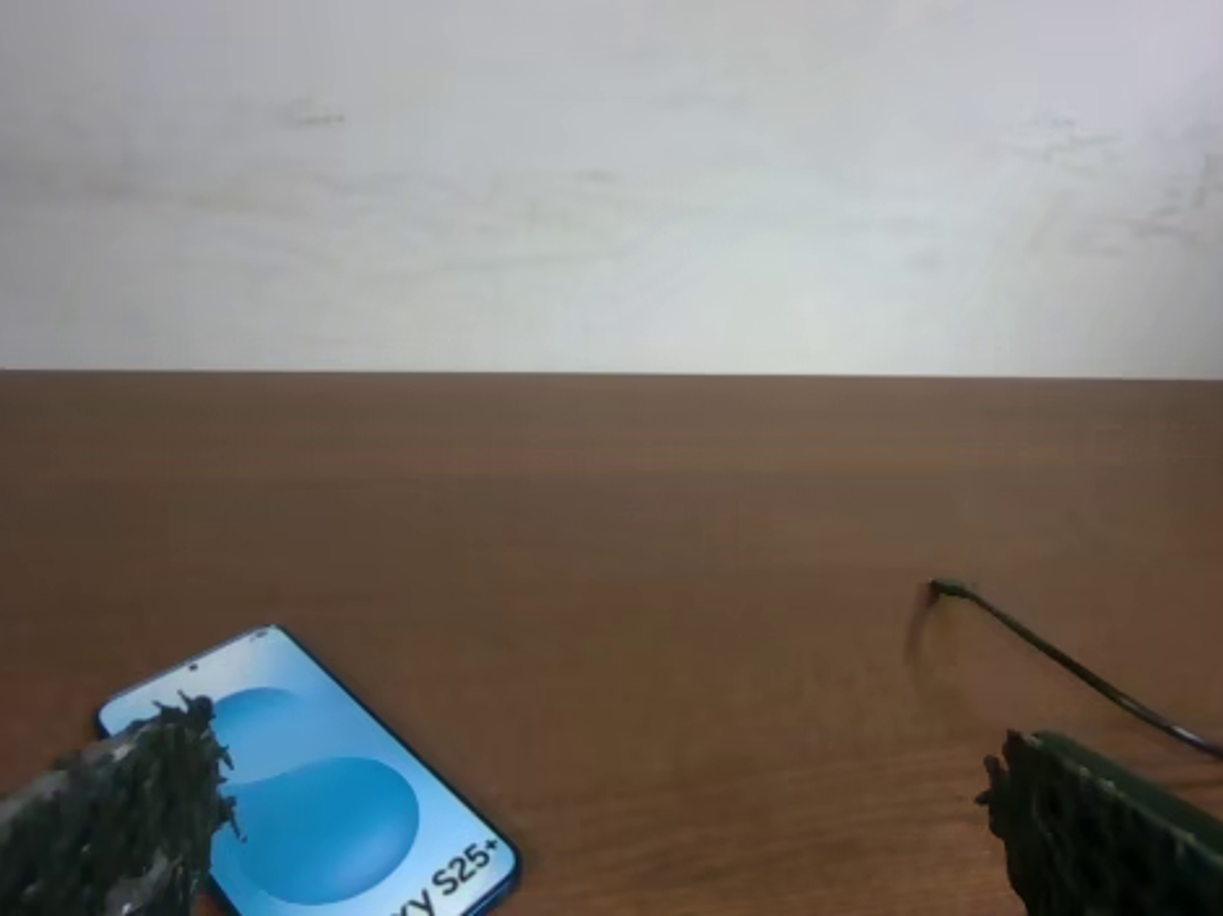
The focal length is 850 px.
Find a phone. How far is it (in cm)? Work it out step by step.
Pixel: (365, 857)
Endpoints: (221, 889), (380, 720)
Apparent size = √((380 - 221)² + (889 - 720)²) = 232 px
Real size ≈ 7.4 cm
Distance = focal length · real size / apparent size = 850 · 7.4 / 232 = 27.1 cm
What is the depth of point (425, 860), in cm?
27.2
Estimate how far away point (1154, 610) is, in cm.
44.7
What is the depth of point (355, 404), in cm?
57.0
